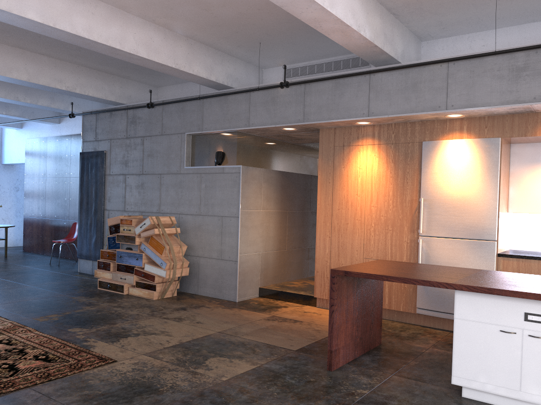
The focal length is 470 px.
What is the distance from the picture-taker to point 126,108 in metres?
8.75

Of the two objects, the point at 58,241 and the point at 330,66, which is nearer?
the point at 330,66

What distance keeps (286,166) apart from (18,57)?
15.7ft

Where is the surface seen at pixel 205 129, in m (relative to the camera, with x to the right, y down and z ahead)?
(-1.40, -1.38, 7.73)

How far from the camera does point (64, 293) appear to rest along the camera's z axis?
7529 mm

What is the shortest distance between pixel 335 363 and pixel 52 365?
8.57ft

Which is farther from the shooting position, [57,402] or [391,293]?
[391,293]

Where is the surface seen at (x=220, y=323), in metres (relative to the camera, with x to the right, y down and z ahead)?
(-0.90, 1.42, 6.00)

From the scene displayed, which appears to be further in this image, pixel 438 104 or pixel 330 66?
pixel 330 66

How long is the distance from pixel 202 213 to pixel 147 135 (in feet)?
6.62

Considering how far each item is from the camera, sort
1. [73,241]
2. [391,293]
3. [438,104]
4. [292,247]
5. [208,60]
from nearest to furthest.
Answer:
[438,104] → [391,293] → [208,60] → [292,247] → [73,241]

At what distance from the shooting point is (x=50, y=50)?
7.71m

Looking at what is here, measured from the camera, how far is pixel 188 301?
7266 mm

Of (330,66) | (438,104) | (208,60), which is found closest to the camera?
(438,104)

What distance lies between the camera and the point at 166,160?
828cm

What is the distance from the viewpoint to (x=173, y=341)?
517 cm

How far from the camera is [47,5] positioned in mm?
5192

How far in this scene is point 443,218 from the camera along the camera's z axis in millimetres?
5951

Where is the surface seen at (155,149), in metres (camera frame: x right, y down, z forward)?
(-2.44, -1.14, 8.45)

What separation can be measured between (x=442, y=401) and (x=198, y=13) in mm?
5231

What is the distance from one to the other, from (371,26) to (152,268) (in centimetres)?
476

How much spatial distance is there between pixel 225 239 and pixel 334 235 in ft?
5.87

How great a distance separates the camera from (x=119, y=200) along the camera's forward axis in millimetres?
9036
